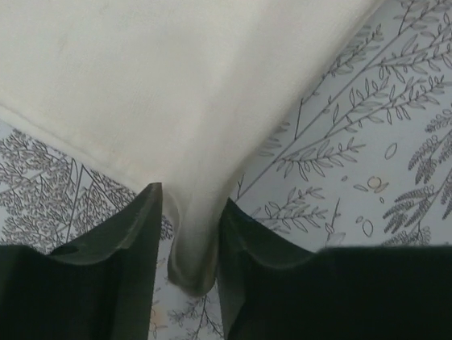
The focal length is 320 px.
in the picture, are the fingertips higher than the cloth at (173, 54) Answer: no
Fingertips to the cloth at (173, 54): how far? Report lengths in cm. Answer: 6.5 centimeters
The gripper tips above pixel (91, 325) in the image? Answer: yes
